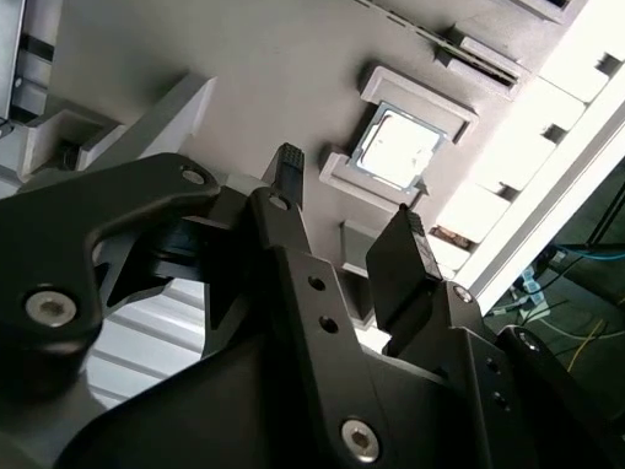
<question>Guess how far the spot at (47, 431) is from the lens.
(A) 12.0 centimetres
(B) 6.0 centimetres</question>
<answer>(B)</answer>
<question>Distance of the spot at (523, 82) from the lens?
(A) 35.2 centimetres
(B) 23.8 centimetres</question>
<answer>(B)</answer>
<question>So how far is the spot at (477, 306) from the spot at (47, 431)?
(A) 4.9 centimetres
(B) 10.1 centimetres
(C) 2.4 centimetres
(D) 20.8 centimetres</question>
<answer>(B)</answer>
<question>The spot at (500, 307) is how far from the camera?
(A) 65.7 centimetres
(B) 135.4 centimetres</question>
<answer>(B)</answer>
